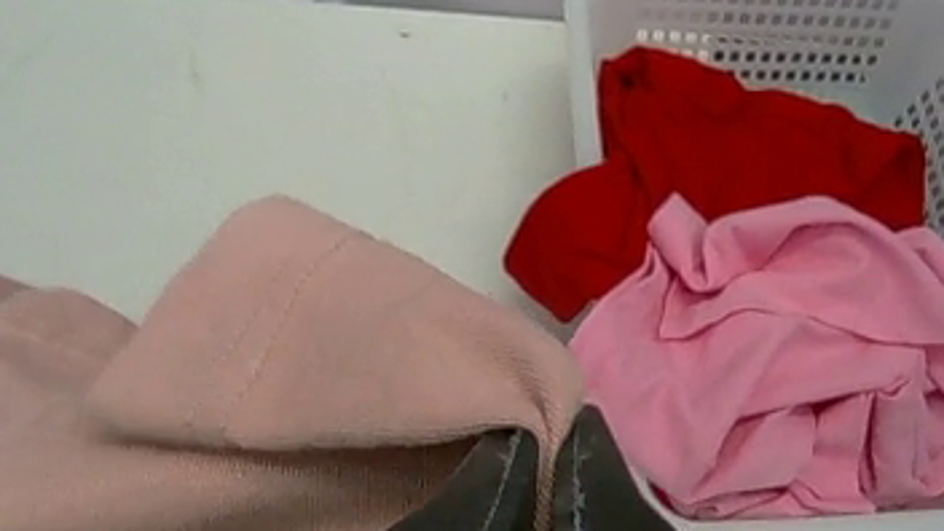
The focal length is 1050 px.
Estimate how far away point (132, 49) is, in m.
0.654
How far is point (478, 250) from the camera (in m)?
0.628
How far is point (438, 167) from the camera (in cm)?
65.0
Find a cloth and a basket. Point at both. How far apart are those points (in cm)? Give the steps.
Cloth: pixel (800, 360), depth ≈ 49.7 cm
Basket: pixel (883, 41), depth ≈ 67.3 cm
Difference in the image plane ≈ 21.5 cm
Depth difference = 67.3 − 49.7 = 17.6 cm
Distance = √(difference in the image plane² + depth difference²) = √(21.5² + 17.6²) = 27.8 cm
